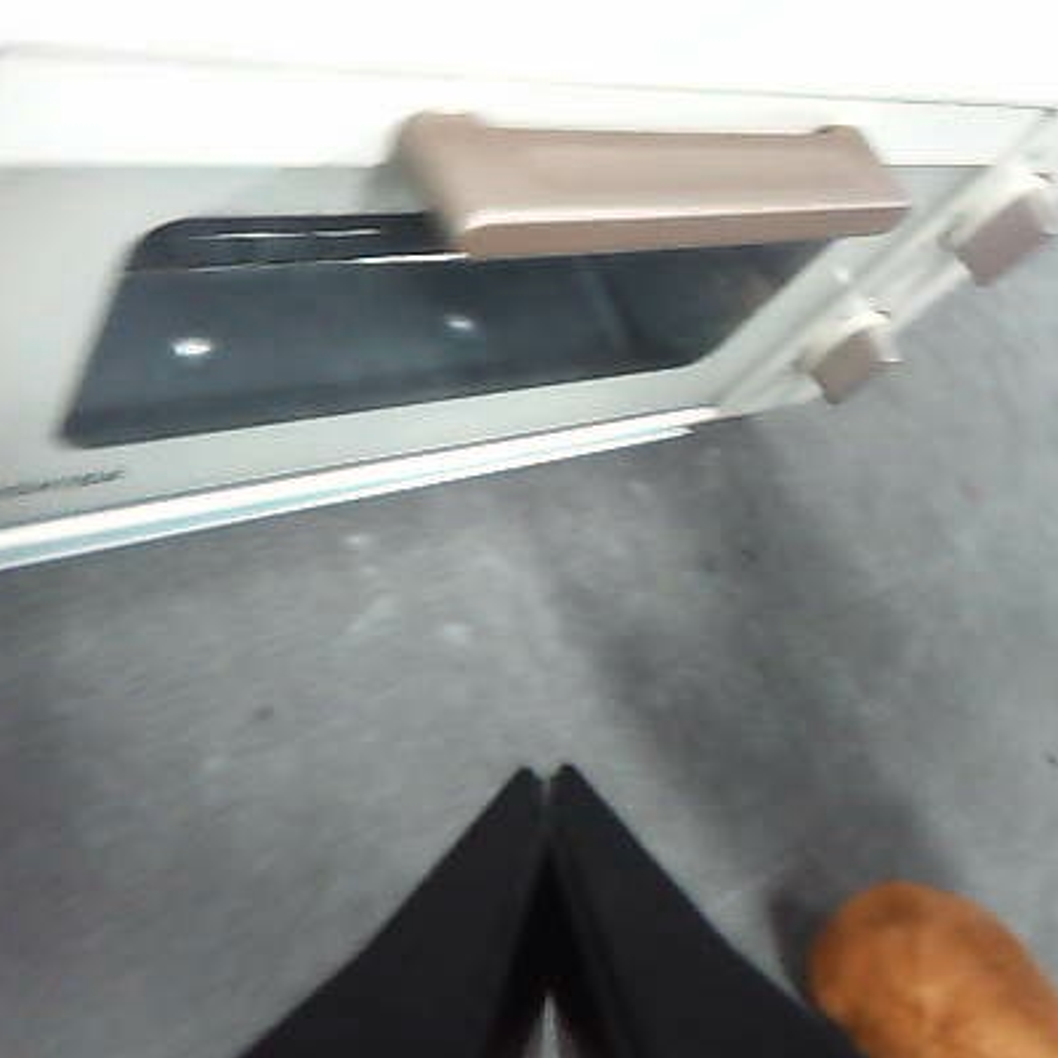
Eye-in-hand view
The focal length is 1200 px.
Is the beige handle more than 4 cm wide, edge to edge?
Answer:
nope
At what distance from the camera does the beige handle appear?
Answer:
By my estimate, the beige handle is 22.3 cm from the camera.
